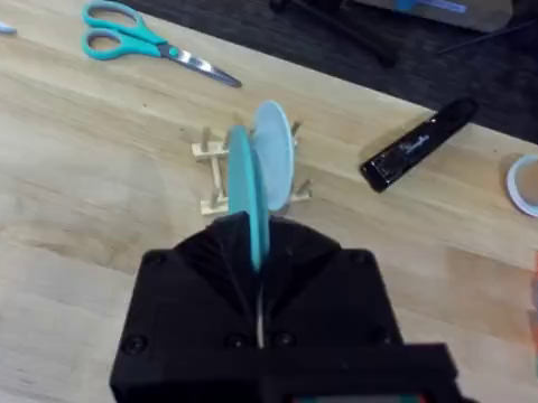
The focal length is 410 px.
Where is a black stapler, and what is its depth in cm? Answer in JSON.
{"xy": [416, 142], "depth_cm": 46.4}
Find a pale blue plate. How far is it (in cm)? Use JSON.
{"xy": [276, 151], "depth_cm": 40.6}
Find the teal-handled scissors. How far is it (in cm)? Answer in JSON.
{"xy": [144, 36], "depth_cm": 50.1}
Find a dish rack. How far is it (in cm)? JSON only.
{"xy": [218, 174], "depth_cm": 47.4}
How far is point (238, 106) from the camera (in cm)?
51.1
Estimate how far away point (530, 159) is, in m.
0.535
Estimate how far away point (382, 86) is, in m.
1.595
